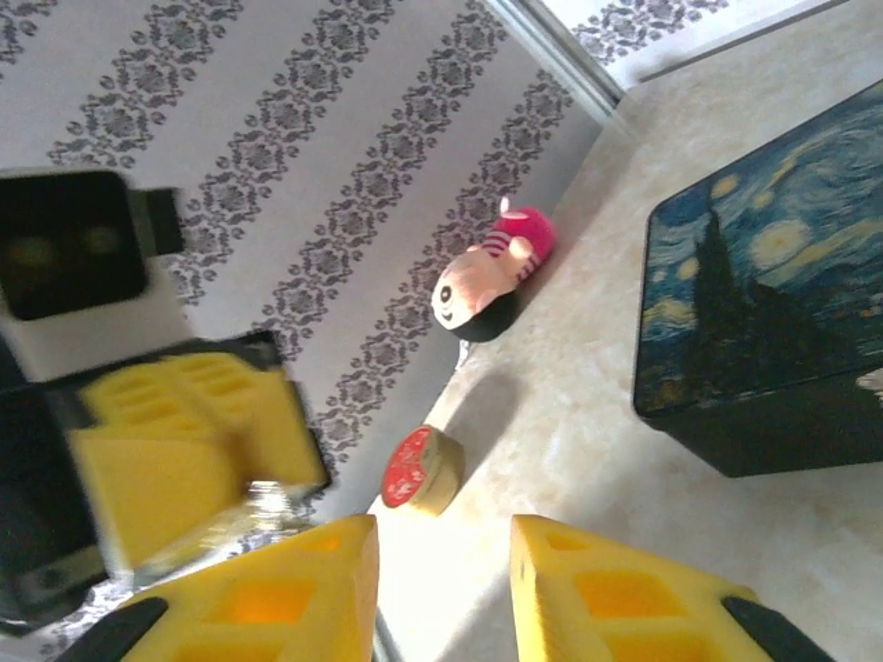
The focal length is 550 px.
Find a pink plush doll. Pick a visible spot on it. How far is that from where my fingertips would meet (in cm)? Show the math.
Where the fingertips would meet: at (445, 541), depth ≈ 9.3 cm
Pink plush doll: at (473, 295), depth ≈ 60.6 cm
Forward = object depth - fingertip depth = 60.6 - 9.3 = 51.3 cm
Right of the fingertips ≈ 3.5 cm
Down from the fingertips ≈ -8.1 cm
Straight-line distance = √(forward² + right² + down²) = √(51.3² + 3.5² + (-8.1)²) = 52.1 cm
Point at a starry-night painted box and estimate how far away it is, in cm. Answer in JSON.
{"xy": [759, 368], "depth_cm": 25.7}
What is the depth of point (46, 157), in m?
0.564
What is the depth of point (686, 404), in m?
0.280
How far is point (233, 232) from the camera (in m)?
0.645
